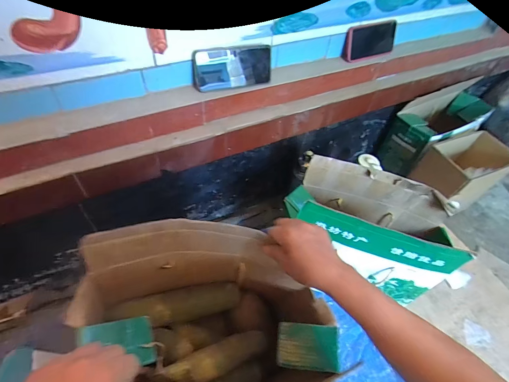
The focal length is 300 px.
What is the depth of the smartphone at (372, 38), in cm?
71.4
